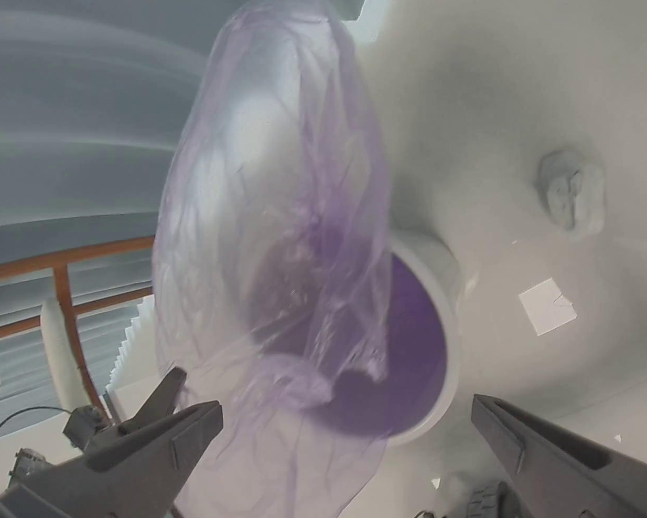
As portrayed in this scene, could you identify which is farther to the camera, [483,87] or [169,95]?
[169,95]

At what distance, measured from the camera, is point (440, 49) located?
1.108ft

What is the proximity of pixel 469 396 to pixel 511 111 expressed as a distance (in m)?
0.45

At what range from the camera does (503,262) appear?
338mm

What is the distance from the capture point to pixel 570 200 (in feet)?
0.71

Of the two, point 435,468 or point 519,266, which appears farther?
point 435,468

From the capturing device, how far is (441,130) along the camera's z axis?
0.36m

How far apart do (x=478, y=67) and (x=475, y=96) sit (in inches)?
1.92

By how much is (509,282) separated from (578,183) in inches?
6.78

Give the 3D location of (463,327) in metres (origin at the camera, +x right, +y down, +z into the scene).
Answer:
(0.220, 0.106, 0.383)

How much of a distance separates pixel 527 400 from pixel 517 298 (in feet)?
0.57

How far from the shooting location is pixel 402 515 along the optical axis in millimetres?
474

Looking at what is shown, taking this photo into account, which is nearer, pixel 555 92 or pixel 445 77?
pixel 555 92

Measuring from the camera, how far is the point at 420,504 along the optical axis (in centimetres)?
44.5

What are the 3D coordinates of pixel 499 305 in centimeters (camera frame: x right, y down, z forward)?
(26.0, 6.7, 34.7)

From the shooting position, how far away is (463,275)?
374 millimetres

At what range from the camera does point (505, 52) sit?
28.5 cm

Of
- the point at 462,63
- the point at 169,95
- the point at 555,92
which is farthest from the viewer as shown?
the point at 169,95

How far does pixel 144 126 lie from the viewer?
1.297 ft

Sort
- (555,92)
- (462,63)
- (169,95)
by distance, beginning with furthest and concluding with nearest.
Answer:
(169,95)
(462,63)
(555,92)

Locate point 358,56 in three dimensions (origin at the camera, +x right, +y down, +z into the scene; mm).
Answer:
(55, -359, 413)

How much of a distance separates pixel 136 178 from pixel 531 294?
0.78 metres

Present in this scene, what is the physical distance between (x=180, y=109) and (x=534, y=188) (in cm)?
59.8
